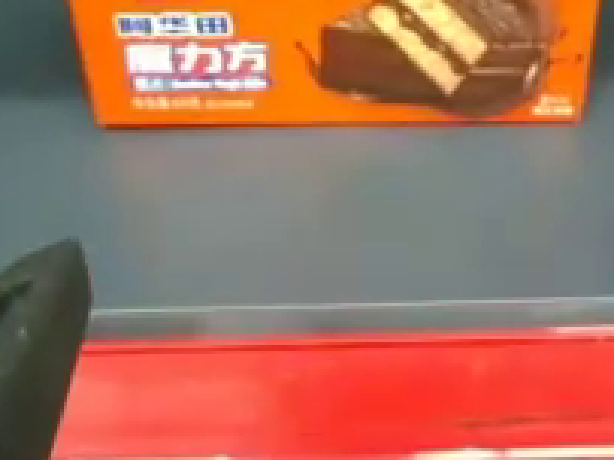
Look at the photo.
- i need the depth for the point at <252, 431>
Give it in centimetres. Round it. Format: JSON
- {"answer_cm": 30}
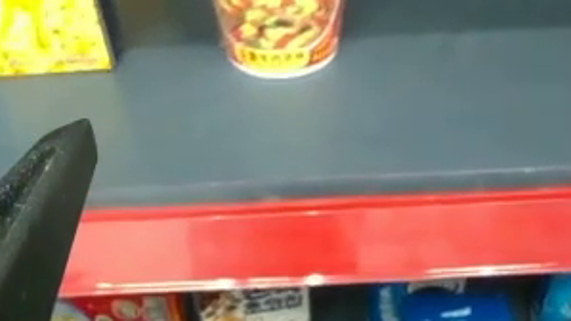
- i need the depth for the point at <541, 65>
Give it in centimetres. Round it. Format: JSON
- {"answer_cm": 35}
